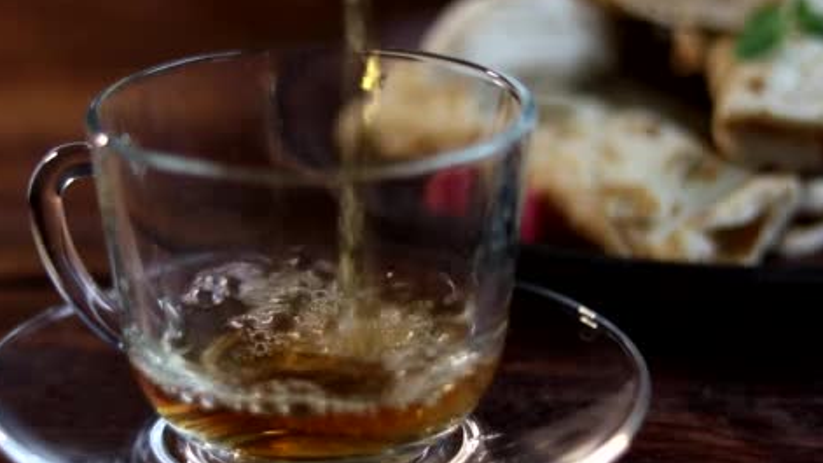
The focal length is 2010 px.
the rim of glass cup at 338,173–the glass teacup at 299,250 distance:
72 mm
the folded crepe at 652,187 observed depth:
549 mm
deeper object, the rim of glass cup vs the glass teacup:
the glass teacup
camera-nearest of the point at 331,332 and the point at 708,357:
the point at 331,332
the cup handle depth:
419 mm
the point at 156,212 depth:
393 mm
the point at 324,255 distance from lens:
433 mm
